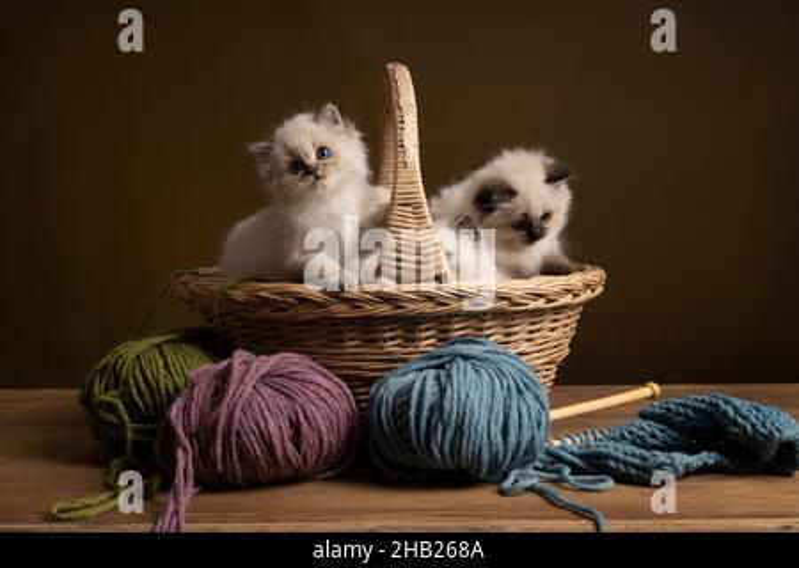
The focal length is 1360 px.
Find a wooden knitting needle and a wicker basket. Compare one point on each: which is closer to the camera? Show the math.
Wooden knitting needle: at (606, 402), depth ≈ 128.7 cm
Wicker basket: at (396, 309), depth ≈ 115.1 cm
Comparison: 115.1 < 128.7
Closer to the camera: wicker basket
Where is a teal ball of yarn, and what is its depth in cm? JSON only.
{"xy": [458, 414], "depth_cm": 106.0}
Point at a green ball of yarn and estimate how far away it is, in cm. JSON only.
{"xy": [141, 389], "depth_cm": 115.7}
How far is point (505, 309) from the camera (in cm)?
117.9
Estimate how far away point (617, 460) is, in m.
1.121
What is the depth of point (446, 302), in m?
1.157
